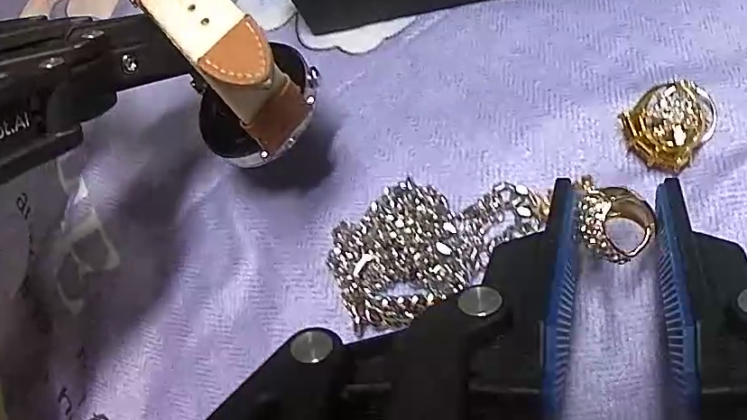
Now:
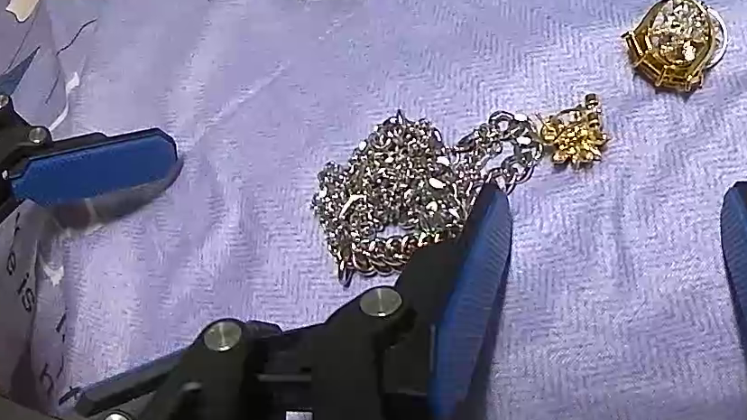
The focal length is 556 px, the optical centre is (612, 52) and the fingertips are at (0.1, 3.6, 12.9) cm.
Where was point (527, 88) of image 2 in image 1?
[528, 160]
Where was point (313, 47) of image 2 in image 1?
[325, 104]
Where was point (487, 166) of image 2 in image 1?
[490, 234]
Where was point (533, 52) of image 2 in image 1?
[534, 126]
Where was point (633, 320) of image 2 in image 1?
[619, 379]
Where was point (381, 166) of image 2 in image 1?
[392, 230]
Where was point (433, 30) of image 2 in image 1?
[440, 96]
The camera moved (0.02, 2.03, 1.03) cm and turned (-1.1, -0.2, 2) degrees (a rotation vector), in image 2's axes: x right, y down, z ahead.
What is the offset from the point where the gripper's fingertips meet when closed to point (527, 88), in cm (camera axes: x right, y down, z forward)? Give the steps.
In image 1: (528, 160)
Lens distortion: small
Corrected for the turn = (528, 160) rotated by (1.1, 0.2, -2) degrees = (534, 152)
Disparity in y = 152 - 88 = 64 px
Pixels from centre = 152 - 52 = 100 px
Depth = (focal length · move down - pixels from centre · move ahead) / disparity = (556 · 2.03 - 100 · 1.03) / 64 = (1128.68 - 103) / 64 = 1025.68 / 64 = 16.0 cm
Right of the camera = (x - centre x) · depth / focal length = (527 - 612) · 16.0 / 556 = -2.4 cm
Down from the camera = (y - centre y) · depth / focal length = (88 - 52) · 16.0 / 556 = 1.0 cm
Offset = (right, down, depth) - fingertips = (-2.4, 1.0, 16.0) - (0.1, 3.6, 12.9) = (-2.5, -2.6, 3.1) cm
Between the fingers? no
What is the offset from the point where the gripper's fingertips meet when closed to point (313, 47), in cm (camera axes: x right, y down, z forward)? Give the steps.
In image 1: (325, 104)
Lens distortion: too large to triangulate
Depth by eye ≈ 17.1 cm
Right of the camera ≈ -10.3 cm
Down from the camera ≈ -0.2 cm
Offset = (right, down, depth) - fingertips = (-10.3, -0.2, 17.1) - (0.1, 3.6, 12.9) = (-10.4, -3.8, 4.2) cm
Between the fingers? no
